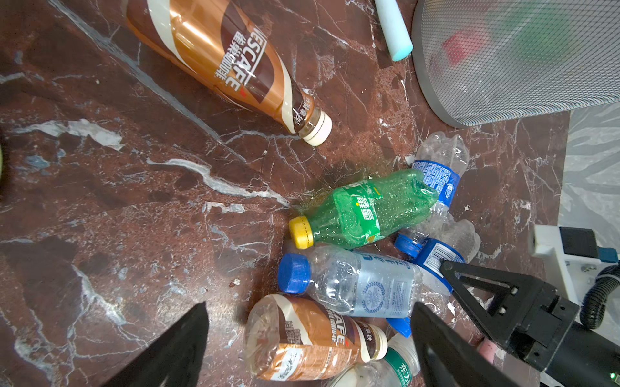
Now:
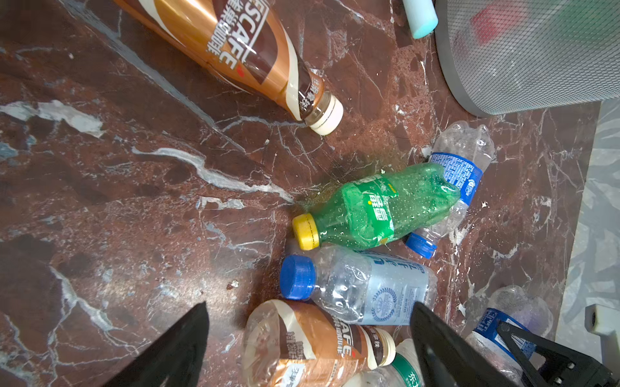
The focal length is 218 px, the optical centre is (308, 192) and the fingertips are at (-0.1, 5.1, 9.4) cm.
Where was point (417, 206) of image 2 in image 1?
[400, 206]
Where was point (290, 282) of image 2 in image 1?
[287, 278]
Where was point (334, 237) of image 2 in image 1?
[326, 236]
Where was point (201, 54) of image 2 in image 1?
[209, 79]
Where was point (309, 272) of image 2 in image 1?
[304, 268]
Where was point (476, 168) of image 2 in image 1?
[453, 173]
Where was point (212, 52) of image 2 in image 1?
[219, 78]
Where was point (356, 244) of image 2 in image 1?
[346, 242]
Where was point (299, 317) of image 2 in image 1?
[296, 308]
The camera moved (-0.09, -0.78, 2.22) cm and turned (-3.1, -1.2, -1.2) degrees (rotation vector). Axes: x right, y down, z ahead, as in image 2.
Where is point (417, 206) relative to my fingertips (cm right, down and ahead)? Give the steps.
In image 1: (400, 206)
Lens distortion: small
Corrected for the turn = (400, 206) rotated by (3.1, 1.2, 1.2) degrees = (405, 196)
Shift in x = 405 - 417 = -12 px
Pixels from centre = 405 - 308 = 97 px
Depth = (focal length · move right - pixels from centre · move ahead) / shift = (218 · (-0.09) - 97 · 2.22) / (-12) = (-19.62 - 215.34) / (-12) = -234.96 / (-12) = 19.6 cm
Right of the camera ≈ 9.8 cm
Down from the camera ≈ 1.1 cm
From the fingertips = (right, down, depth) - fingertips = (9.8, 1.1, 19.6) - (-0.1, 5.1, 9.4) = (9.9, -4.0, 10.2) cm
Between the fingers? no
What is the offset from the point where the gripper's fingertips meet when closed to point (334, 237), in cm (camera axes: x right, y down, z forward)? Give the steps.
In image 1: (326, 236)
Lens distortion: small
Corrected for the turn = (326, 236) rotated by (3.1, 1.2, 1.2) degrees = (330, 224)
Shift in y = 224 - 237 = -13 px
Pixels from centre = 224 - 192 = 32 px
Depth = (focal length · move down - pixels from centre · move ahead) / shift = (218 · (-0.78) - 32 · 2.22) / (-13) = (-170.04 - 71.04) / (-13) = -241.08 / (-13) = 18.5 cm
Right of the camera ≈ 2.1 cm
Down from the camera ≈ 3.6 cm
From the fingertips = (right, down, depth) - fingertips = (2.1, 3.6, 18.5) - (-0.1, 5.1, 9.4) = (2.2, -1.5, 9.1) cm
Between the fingers? no
